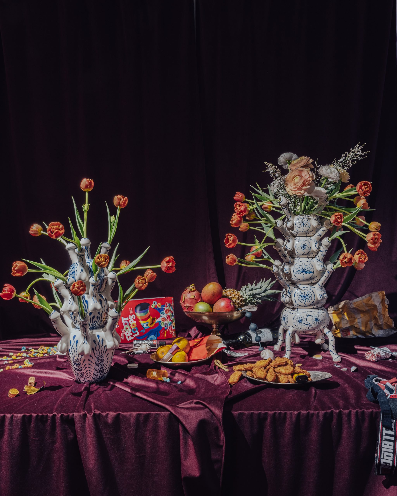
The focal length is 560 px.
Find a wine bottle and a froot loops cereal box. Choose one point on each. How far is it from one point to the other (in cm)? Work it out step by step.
Wine bottle: pixel (250, 337), depth ≈ 231.7 cm
Froot loops cereal box: pixel (147, 320), depth ≈ 239.0 cm
Offset in the image plane ≈ 44.3 cm
Depth offset = 239.0 - 231.7 = 7.3 cm
Distance = sqrt(offset in the image plane^2 + depth offset^2) = sqrt(44.3^2 + 7.3^2) = 44.9 cm
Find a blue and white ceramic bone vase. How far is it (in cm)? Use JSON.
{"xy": [302, 280], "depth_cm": 210.1}
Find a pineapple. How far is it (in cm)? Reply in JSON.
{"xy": [251, 293], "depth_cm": 239.5}
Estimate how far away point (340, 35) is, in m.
2.624
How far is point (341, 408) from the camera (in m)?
1.752
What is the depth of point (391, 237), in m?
2.693
